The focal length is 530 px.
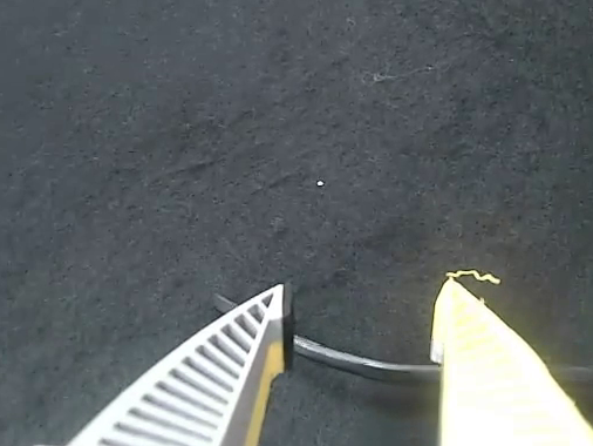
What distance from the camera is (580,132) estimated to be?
0.617 ft

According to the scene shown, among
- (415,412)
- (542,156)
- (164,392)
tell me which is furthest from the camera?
(542,156)

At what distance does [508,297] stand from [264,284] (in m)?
0.08

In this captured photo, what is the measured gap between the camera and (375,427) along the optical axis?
0.17 meters

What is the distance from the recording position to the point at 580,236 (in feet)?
0.58

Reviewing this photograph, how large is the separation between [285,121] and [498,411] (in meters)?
0.14

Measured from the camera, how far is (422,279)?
179 mm

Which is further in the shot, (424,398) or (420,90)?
(420,90)

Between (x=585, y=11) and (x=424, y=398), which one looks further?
(x=585, y=11)

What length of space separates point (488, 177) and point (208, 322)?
11.0 cm

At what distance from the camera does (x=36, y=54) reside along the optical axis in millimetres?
232

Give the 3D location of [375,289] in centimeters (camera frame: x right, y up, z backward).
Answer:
(2.7, -2.2, -18.0)

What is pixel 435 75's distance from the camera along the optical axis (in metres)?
0.20

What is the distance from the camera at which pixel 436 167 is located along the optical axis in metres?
0.19

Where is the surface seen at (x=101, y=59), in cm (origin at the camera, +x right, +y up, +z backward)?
(-8.2, 6.9, -22.6)

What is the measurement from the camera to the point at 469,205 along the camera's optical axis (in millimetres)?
185

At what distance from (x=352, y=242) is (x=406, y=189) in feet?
0.09

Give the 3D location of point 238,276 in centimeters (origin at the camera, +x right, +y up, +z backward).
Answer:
(-2.0, -1.9, -18.8)

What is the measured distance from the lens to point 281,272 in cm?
18.7

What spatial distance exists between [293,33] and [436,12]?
5.9 centimetres

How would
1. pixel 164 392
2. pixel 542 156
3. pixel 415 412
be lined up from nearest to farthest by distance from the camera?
pixel 164 392
pixel 415 412
pixel 542 156

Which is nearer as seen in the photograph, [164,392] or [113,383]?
[164,392]

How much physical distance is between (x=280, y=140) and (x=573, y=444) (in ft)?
0.49
